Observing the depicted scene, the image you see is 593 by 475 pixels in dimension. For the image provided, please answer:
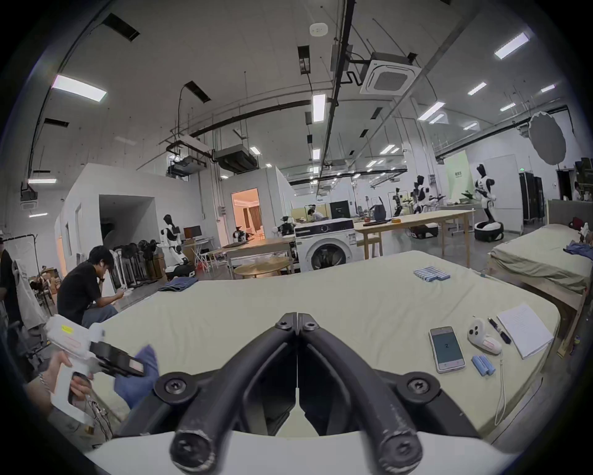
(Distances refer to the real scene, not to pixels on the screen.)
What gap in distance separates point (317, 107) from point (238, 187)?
441.5 centimetres

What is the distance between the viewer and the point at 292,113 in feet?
19.837

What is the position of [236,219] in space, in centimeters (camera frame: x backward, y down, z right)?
(-693.8, -75.0, -247.2)

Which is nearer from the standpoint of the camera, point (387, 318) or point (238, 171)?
point (387, 318)

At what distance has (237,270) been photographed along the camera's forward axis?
2.086m

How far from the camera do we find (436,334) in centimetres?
34.0

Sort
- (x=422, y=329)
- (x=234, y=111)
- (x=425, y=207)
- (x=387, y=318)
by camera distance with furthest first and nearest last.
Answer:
(x=234, y=111) → (x=425, y=207) → (x=387, y=318) → (x=422, y=329)

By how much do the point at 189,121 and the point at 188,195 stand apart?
284.1 centimetres

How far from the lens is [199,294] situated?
3.206ft

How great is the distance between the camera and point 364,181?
828.0 centimetres

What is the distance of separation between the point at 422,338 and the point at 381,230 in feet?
4.617

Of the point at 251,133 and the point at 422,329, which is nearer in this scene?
the point at 422,329

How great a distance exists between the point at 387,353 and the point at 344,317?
234mm

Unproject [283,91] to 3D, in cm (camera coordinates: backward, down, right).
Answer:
(-454.2, -490.6, -41.8)

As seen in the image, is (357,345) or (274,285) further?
(274,285)

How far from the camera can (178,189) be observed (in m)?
5.054

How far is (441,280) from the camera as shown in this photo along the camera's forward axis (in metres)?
0.623

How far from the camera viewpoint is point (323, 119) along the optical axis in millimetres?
3925

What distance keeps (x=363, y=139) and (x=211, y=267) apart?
9617 millimetres

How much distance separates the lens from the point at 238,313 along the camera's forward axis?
723mm

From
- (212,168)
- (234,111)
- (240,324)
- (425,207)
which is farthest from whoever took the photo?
(212,168)

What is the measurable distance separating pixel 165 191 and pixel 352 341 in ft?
20.244

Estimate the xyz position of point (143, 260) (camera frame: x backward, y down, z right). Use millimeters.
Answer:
(-3741, 655, -4389)
